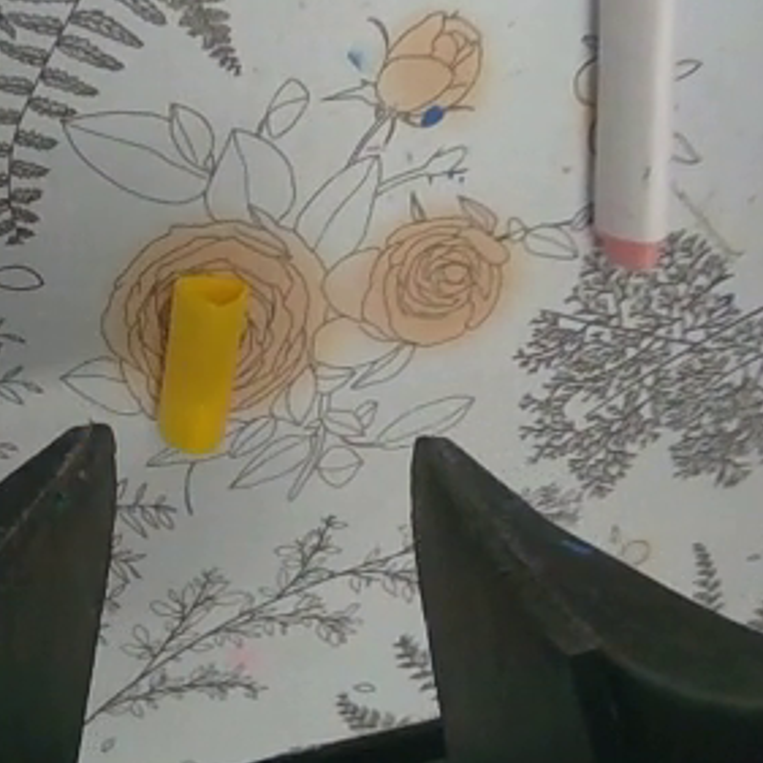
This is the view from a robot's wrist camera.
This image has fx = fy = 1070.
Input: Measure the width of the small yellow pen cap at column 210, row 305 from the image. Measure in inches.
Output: I'd put it at 0.5 inches.
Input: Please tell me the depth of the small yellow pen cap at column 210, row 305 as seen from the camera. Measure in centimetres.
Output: Roughly 17.8 centimetres from the viewpoint.
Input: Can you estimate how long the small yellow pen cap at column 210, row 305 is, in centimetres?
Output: That's around 3.2 centimetres.
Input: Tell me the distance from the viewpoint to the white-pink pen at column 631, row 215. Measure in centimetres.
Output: Maybe 18.7 centimetres.
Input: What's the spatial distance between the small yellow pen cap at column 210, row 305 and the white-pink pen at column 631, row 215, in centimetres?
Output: My estimate is 7.6 centimetres.
